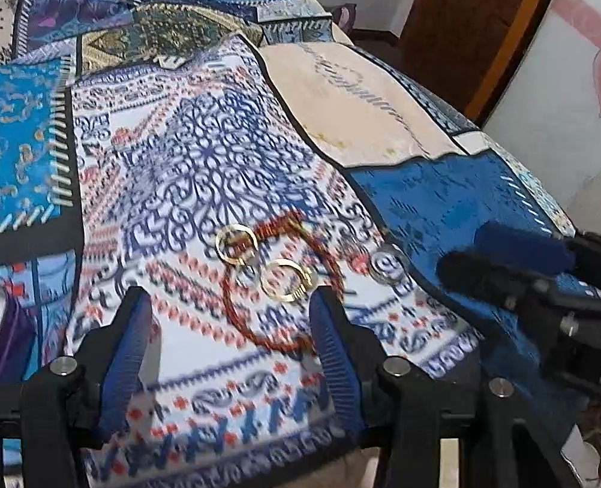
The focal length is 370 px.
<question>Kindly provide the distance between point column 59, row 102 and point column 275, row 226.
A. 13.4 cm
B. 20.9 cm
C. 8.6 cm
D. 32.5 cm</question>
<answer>B</answer>
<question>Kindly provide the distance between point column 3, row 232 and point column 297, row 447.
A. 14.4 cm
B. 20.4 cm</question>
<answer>B</answer>
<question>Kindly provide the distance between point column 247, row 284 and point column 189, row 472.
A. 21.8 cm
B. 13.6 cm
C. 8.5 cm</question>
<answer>C</answer>
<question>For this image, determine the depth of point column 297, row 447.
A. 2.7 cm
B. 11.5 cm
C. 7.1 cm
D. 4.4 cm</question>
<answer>B</answer>
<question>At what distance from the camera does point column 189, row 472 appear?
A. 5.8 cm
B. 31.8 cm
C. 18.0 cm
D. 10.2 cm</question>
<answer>D</answer>
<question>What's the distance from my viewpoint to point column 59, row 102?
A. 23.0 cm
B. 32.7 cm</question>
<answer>A</answer>
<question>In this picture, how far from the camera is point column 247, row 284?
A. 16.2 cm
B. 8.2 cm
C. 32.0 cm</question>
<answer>A</answer>
